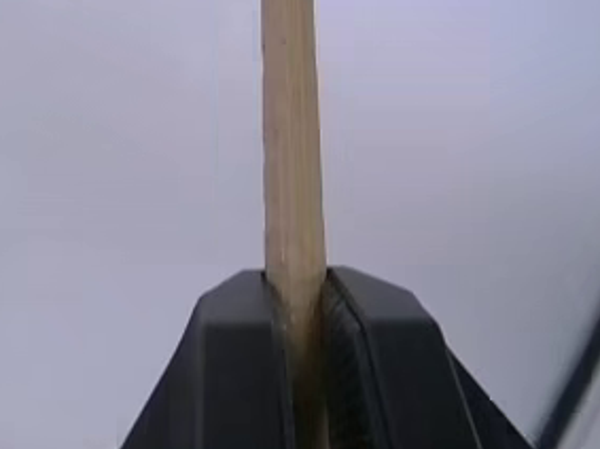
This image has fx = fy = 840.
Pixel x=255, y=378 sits 7 centimeters from the camera.
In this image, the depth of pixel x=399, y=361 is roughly 7 centimeters.
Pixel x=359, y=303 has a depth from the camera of 8 centimeters.
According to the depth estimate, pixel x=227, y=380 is 7 centimeters from the camera.
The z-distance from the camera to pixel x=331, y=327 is 9 centimeters.
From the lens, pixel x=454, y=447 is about 7 centimeters away.
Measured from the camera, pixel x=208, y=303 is 8 centimeters away.
